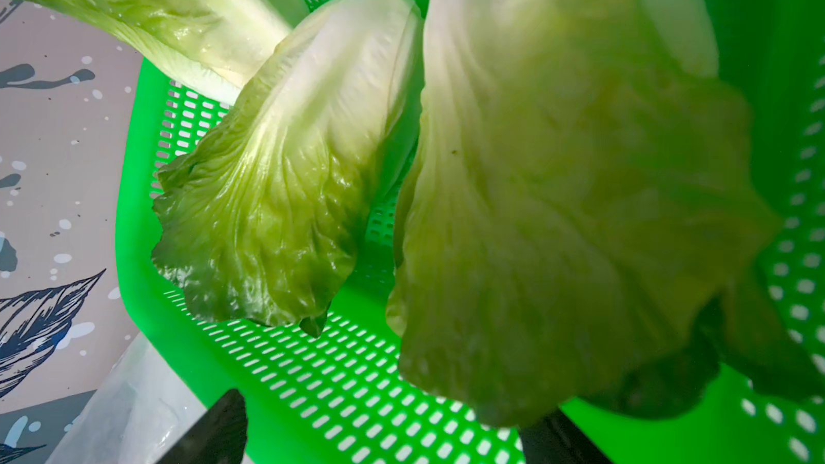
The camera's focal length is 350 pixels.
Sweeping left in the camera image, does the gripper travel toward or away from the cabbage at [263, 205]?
Toward.

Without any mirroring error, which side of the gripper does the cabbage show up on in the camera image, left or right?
Left.

